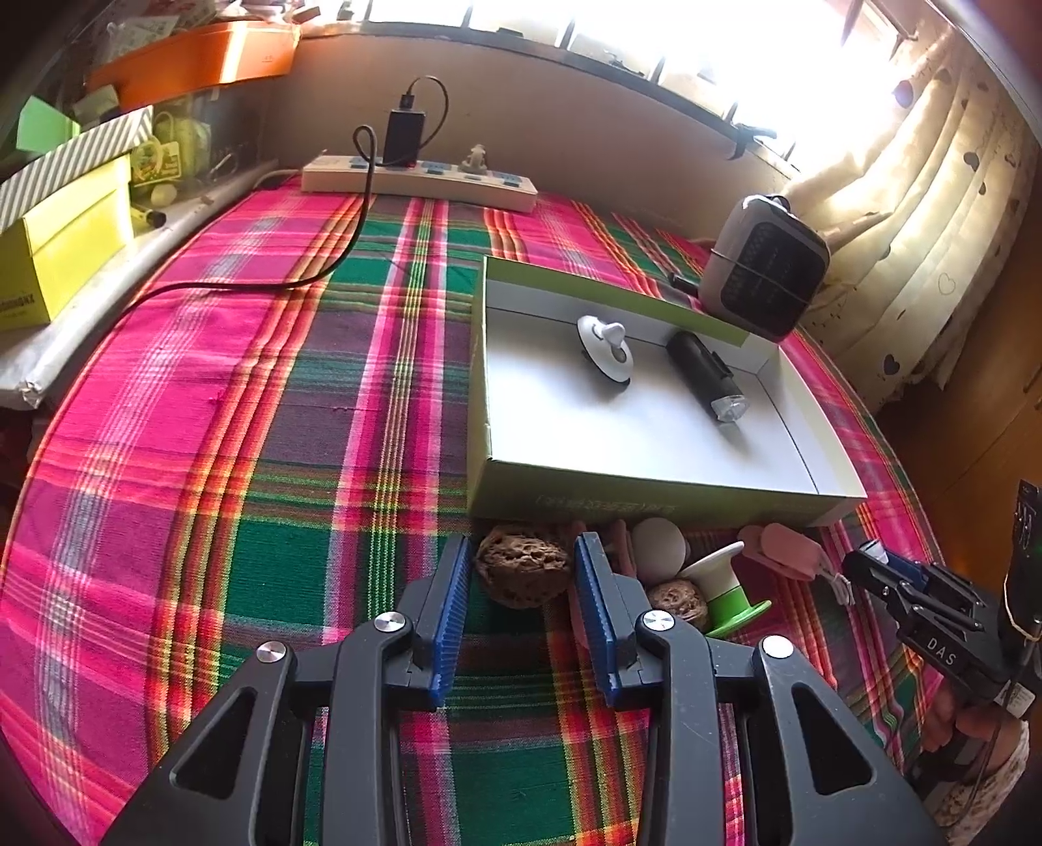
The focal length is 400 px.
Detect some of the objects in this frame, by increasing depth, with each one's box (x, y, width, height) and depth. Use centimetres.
- white ball: [631, 517, 57, 69]; 13.8 cm
- pink plastic object: [607, 519, 30, 60]; 14.3 cm
- pink plastic object: [738, 523, 83, 59]; 15.5 cm
- green cardboard box lid: [467, 257, 399, 271]; 18.3 cm
- white suction cup hook: [577, 315, 56, 69]; 21.0 cm
- black flashlight: [666, 331, 83, 92]; 22.7 cm
- white power strip: [302, 155, 236, 58]; 30.7 cm
- black power adapter: [381, 76, 68, 91]; 31.6 cm

